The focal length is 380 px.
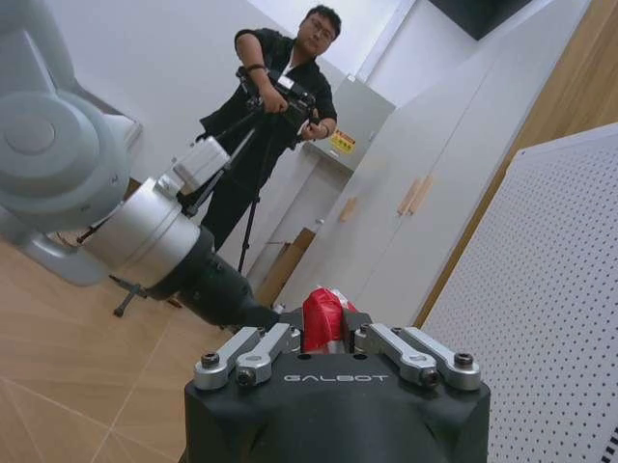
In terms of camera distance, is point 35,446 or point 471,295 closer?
point 35,446

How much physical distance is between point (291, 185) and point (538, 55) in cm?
210.0

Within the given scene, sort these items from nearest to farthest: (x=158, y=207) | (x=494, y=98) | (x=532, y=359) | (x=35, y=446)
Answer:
(x=158, y=207)
(x=35, y=446)
(x=532, y=359)
(x=494, y=98)

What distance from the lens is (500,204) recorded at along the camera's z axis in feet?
3.301

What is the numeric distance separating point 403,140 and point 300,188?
48.55 inches

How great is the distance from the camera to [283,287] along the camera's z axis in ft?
8.574

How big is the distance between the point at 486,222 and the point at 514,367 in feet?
1.454

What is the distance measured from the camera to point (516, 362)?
690 mm

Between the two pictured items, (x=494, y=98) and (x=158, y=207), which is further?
(x=494, y=98)

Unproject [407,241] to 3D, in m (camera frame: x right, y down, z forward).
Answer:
(0.364, 0.025, 1.339)

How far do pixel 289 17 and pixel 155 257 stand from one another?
320.9 centimetres

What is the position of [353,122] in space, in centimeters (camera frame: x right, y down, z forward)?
(40.1, -90.0, 304.3)

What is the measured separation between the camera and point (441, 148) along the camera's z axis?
1524 millimetres

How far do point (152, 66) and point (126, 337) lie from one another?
2.393 metres

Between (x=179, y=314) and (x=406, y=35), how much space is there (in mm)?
2962

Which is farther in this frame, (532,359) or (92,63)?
(92,63)

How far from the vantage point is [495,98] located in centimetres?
135.1

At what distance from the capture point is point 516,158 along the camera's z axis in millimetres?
1065

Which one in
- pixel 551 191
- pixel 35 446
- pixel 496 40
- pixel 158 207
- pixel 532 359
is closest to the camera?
pixel 158 207

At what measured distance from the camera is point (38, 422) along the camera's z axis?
622 millimetres

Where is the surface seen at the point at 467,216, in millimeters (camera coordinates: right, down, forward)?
(472, -52, 1087)

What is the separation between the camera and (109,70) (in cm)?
279.4

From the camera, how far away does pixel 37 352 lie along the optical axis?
811 mm
